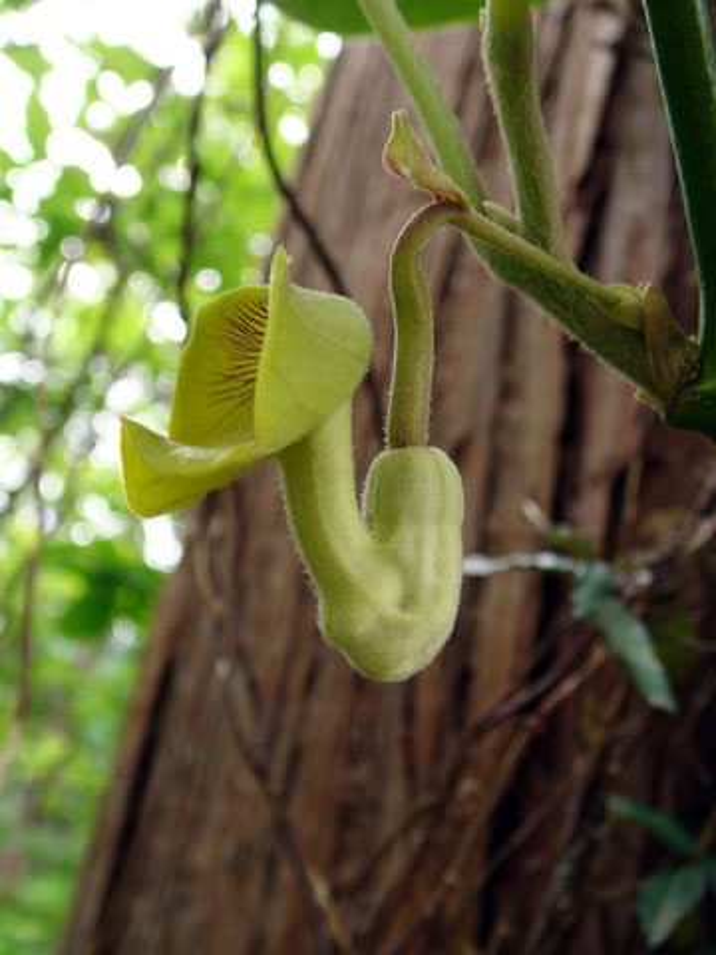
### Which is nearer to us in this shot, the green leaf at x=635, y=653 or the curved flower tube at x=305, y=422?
the curved flower tube

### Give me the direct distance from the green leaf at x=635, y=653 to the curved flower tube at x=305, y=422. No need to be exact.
106 millimetres

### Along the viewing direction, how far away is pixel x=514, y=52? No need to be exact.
136 millimetres

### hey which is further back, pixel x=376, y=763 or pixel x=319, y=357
pixel x=376, y=763

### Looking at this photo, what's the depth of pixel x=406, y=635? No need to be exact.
127 millimetres

